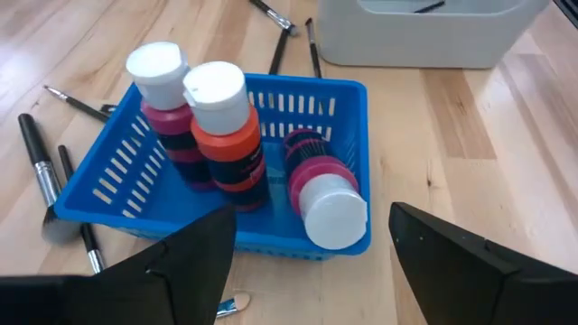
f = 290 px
How far does the blue slatted basket at (136, 176) sit from the white-capped paint bottles at (227, 135)? [centimeters] Round it. Say it as you would aloud.
Answer:
nine centimetres
What's the camera-distance offset of the blue slatted basket at (136, 176) beyond pixel (74, 217)? [centimeters] Round it. Say it as you would aloud.
Answer:
five centimetres
Tell me the distance from the viewpoint to the white-capped paint bottles at (227, 135). [centimeters] Round it. Say it as you would aloud.
Answer:
fourteen centimetres
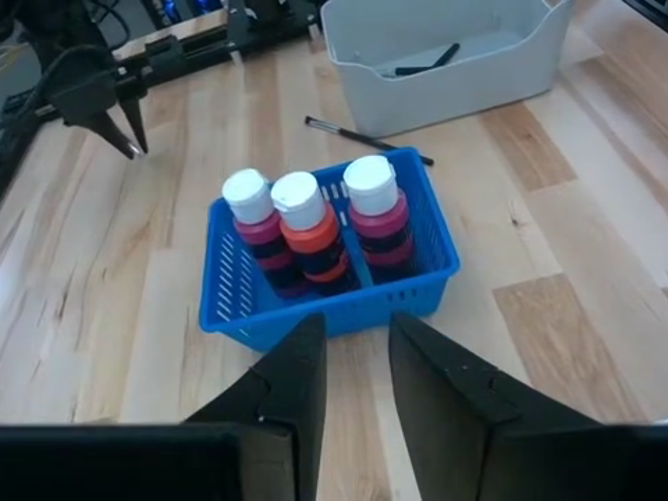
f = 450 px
How far does the blue rack at (333, 301) sit from pixel (466, 439)? [centimeters] Round it. Say it as you would aloud.
Answer:
nineteen centimetres
What's the camera-distance offset of pixel (24, 263) beyond the blue rack at (333, 301)? [centimeters] Round it. Say it as you would aloud.
Answer:
nineteen centimetres
Tell me the distance from the viewpoint to pixel (466, 439). [centimeters] Round it. Say it as you would aloud.
Answer:
six centimetres
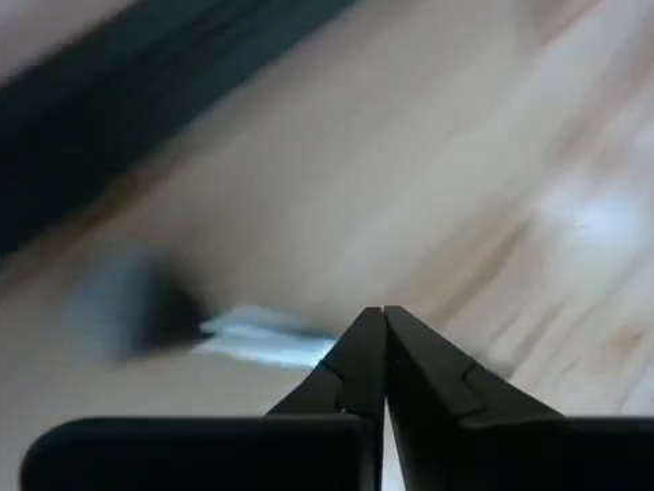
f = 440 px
How far does pixel (130, 158) sit from the blurred silver ferrule at (260, 336)? [centimeters] Round it. Say it as you would aloud.
Answer:
five centimetres
Tell me the distance from the viewpoint to the blurred silver ferrule at (260, 336). [centimeters] Round it. Say it as you would aloud.
Answer:
eleven centimetres
